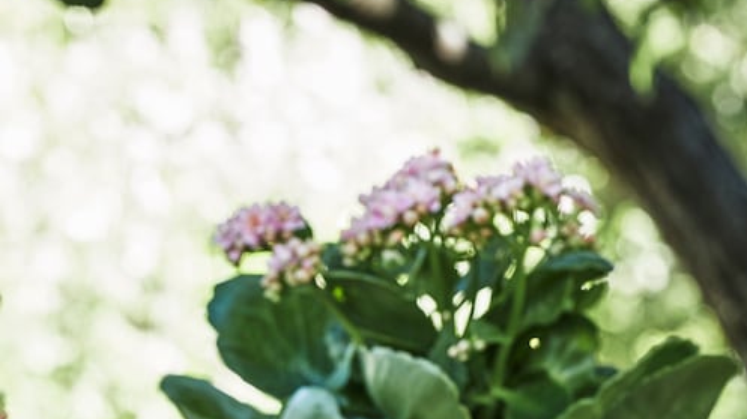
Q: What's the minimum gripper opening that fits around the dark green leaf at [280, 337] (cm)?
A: 5 cm
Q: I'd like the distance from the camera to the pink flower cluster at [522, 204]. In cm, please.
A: 121 cm
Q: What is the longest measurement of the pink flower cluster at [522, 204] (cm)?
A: 7 cm
